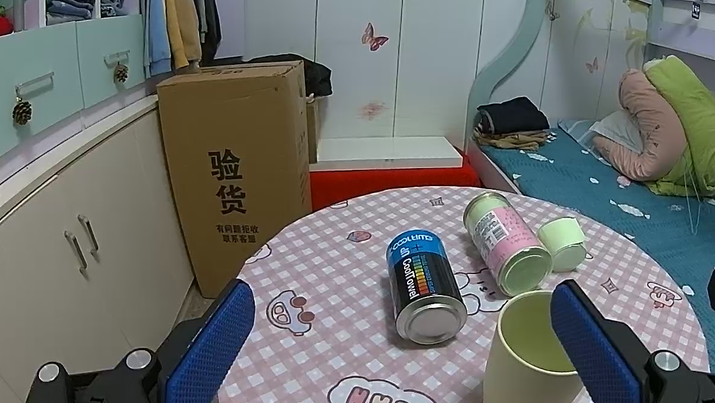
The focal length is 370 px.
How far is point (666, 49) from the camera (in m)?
1.68
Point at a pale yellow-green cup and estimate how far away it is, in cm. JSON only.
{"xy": [531, 381], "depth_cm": 19.3}
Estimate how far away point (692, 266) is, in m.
0.86
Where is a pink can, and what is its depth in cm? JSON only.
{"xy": [515, 256], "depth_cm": 37.2}
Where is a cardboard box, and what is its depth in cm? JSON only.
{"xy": [234, 125], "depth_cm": 103.0}
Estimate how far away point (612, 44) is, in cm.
182.4
